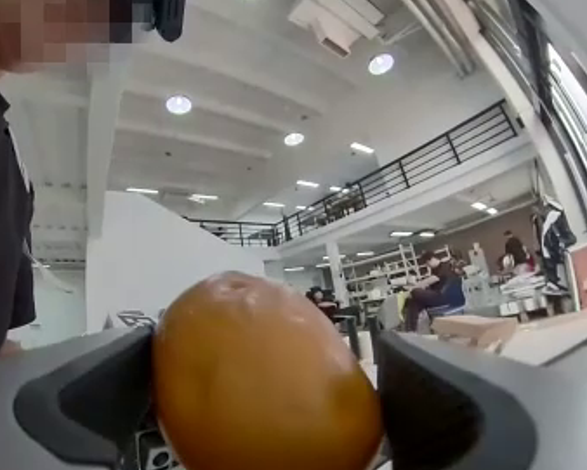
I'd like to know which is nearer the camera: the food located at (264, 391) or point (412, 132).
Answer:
The food located at (264, 391).
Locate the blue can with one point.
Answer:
Not visible.
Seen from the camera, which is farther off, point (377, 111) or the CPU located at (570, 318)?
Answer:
Not in view.
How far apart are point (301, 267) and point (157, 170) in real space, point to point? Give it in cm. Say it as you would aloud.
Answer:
Four hundred eighty-eight centimetres.
